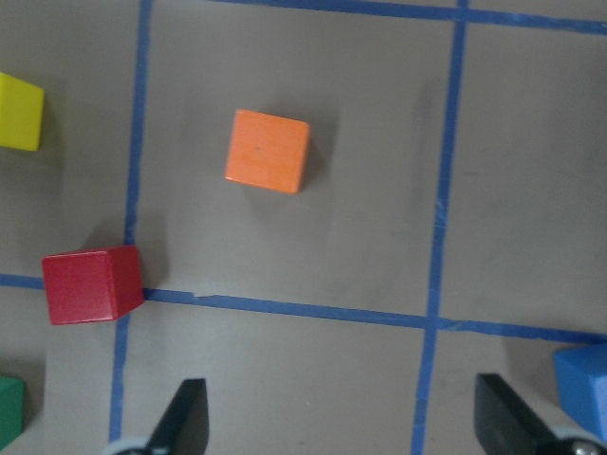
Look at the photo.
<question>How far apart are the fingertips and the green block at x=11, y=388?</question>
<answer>around 311mm</answer>
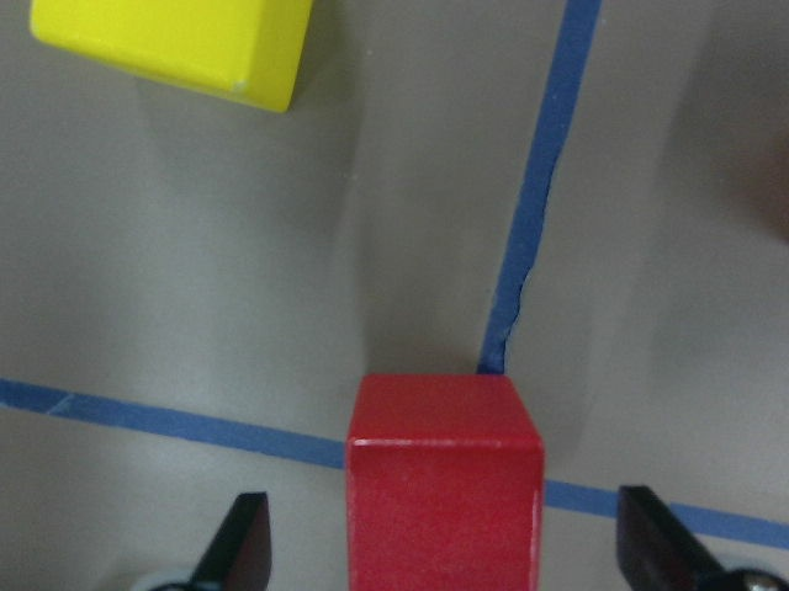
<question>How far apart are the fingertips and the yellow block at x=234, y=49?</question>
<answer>around 125mm</answer>
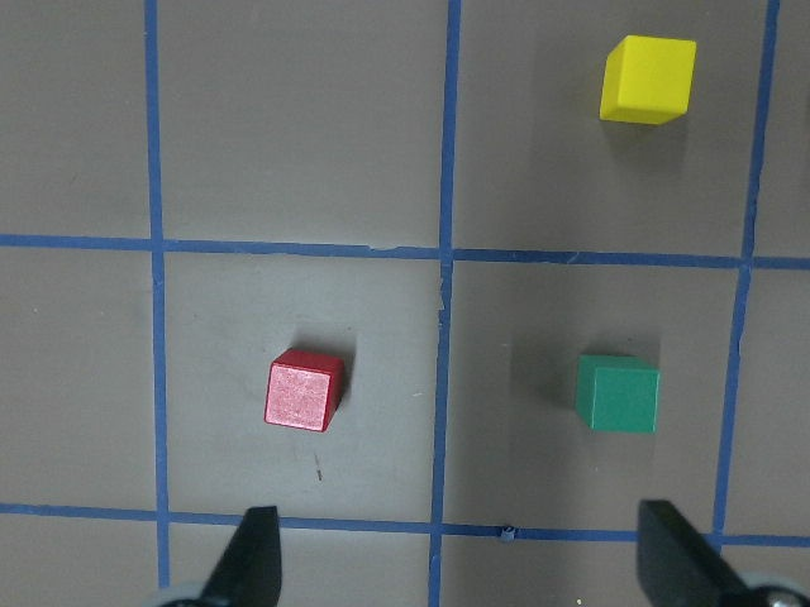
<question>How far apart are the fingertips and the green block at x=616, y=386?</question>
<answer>around 313mm</answer>
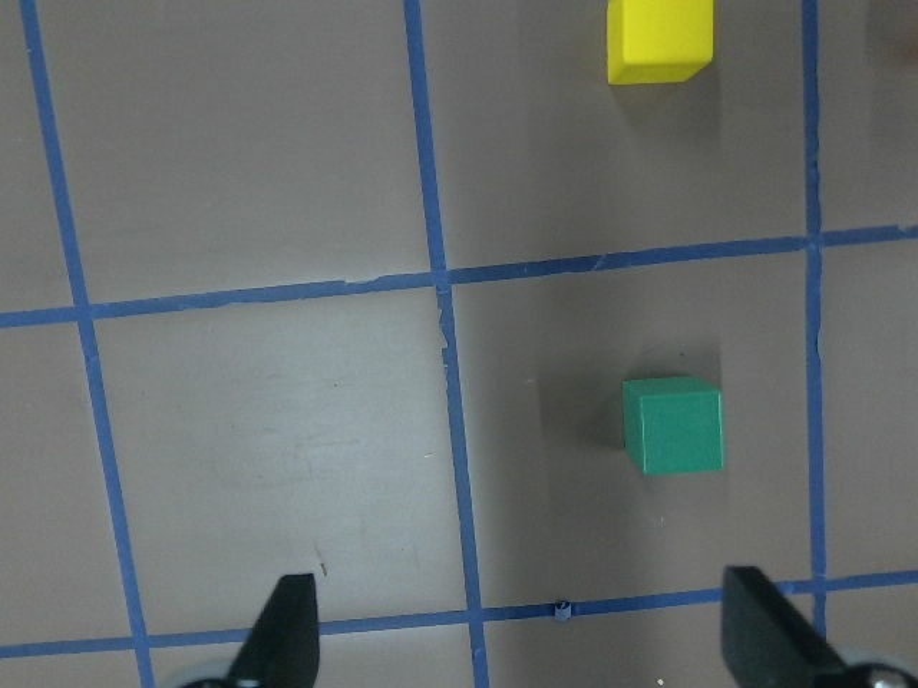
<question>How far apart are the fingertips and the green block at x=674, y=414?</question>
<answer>around 262mm</answer>
